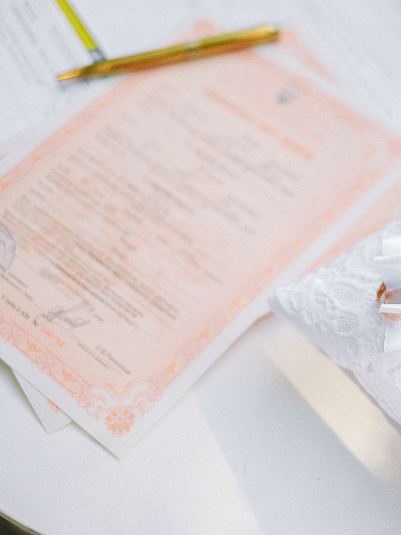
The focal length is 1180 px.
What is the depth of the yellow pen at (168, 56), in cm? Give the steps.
Edges: (58, 78), (278, 30)
Actual span across the line of sight ≈ 14.0 cm
Span in the image = √((278 - 58)² + (78 - 30)²) = 225 px
Distance from the camera = focal length · actual span / span in the image = 1180 · 14.0 / 225 = 73.4 cm
